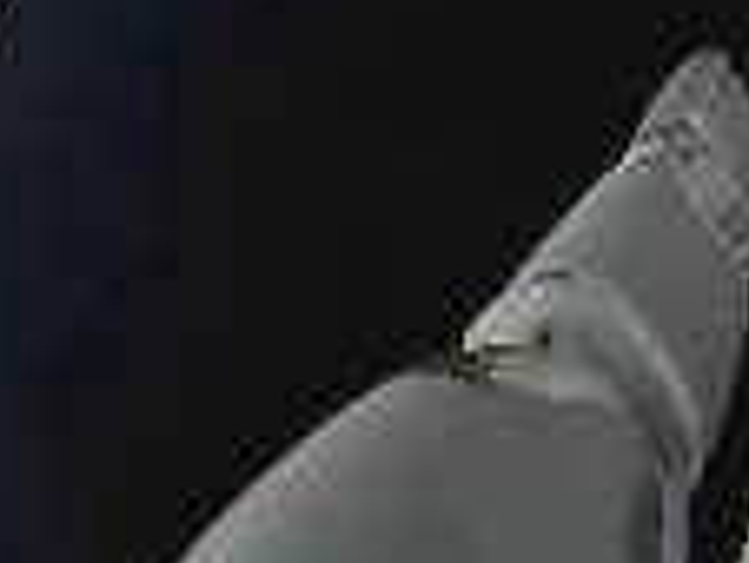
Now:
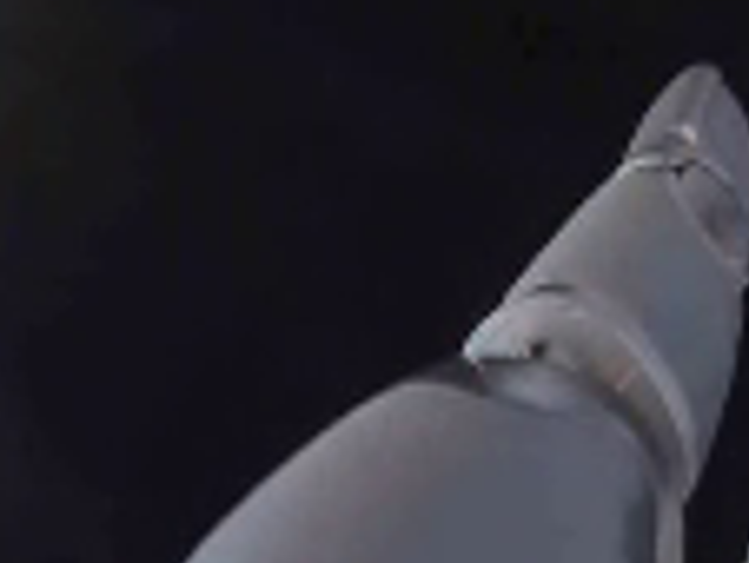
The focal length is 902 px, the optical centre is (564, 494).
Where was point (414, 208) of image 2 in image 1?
[449, 285]
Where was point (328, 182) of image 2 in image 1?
[365, 256]
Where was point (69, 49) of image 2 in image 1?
[112, 111]
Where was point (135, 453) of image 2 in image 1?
[172, 515]
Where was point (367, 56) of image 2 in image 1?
[405, 132]
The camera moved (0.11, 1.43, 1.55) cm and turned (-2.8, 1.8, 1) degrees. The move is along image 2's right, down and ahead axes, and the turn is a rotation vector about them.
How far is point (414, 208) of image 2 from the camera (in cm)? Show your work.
In image 1: (449, 285)
Lens distortion: too large to triangulate
Estimated depth ≈ 75.2 cm
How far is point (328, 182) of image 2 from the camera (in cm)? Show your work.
In image 1: (365, 256)
Lens distortion: too large to triangulate
Estimated depth ≈ 78.9 cm
